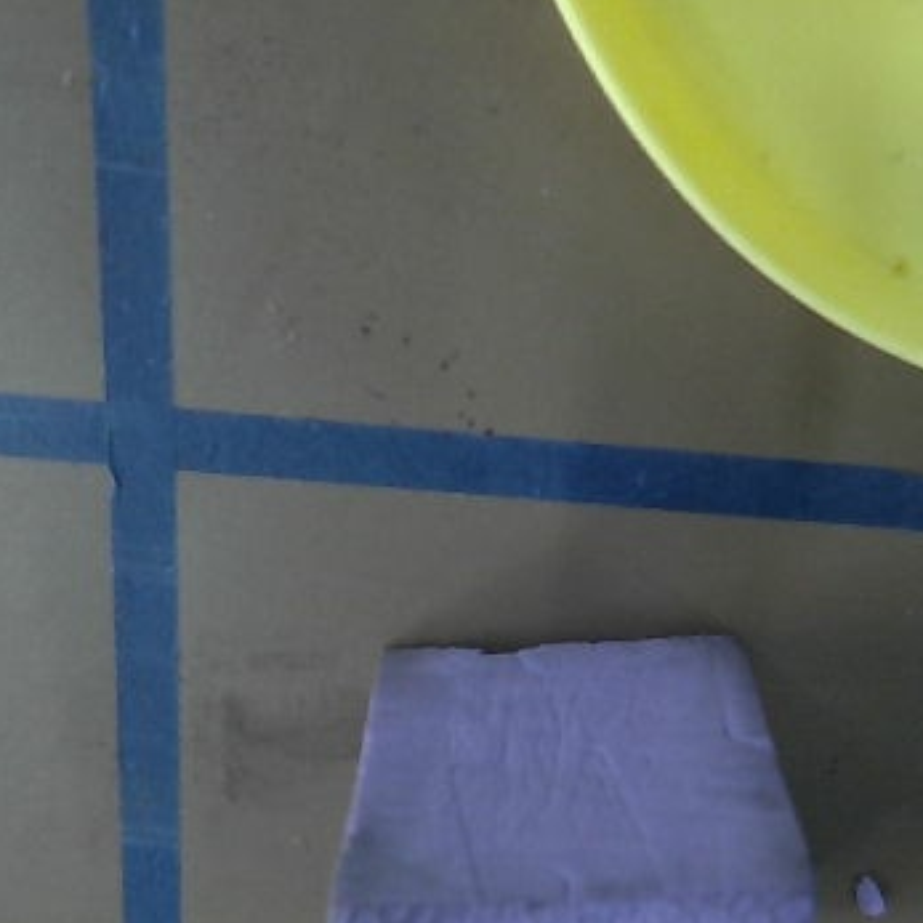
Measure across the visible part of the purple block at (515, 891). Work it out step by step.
Real span ≈ 5.6 cm
Opposite edges: (333, 891), (815, 891)
Span in pixels = 815 − 333 = 482 px
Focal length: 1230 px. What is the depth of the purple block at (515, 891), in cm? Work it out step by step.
Depth = focal length × real span ÷ span in pixels = 1230 × 5.6 ÷ 482 = 14.3 cm
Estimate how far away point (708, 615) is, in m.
0.197
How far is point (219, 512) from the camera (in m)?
0.189
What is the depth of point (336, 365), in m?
0.181
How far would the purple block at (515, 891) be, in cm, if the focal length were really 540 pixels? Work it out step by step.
Depth = focal length × real span ÷ span in pixels = 540 × 5.6 ÷ 482 = 6.3 cm
